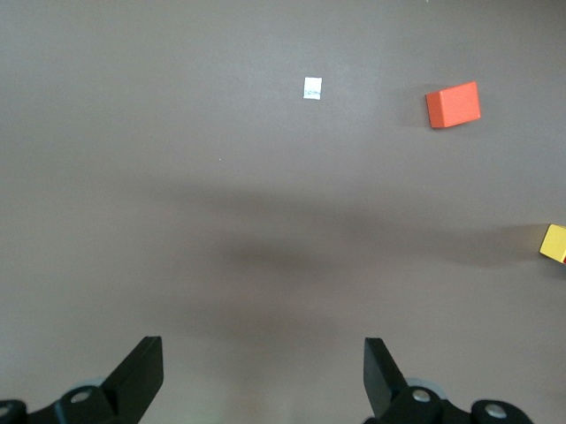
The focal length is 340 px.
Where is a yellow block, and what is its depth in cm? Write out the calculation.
Pixel: (553, 247)
Edge pixels: (552, 224), (552, 258)
Size in the image = 258 − 224 = 34 px
True size ≈ 5.3 cm
Distance from the camera = focal length × true size ÷ size in the image = 340 × 5.3 ÷ 34 = 53.0 cm
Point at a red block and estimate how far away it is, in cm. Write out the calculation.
Pixel: (453, 105)
Edge pixels: (449, 87), (459, 124)
Size in the image = √((459 − 449)² + (124 − 87)²) = 38 px
True size ≈ 5.0 cm
Distance from the camera = focal length × true size ÷ size in the image = 340 × 5.0 ÷ 38 = 44.7 cm
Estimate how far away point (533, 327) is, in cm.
58.2
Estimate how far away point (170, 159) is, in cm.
52.0
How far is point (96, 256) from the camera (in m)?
0.56
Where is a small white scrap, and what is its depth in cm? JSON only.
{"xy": [313, 84], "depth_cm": 49.2}
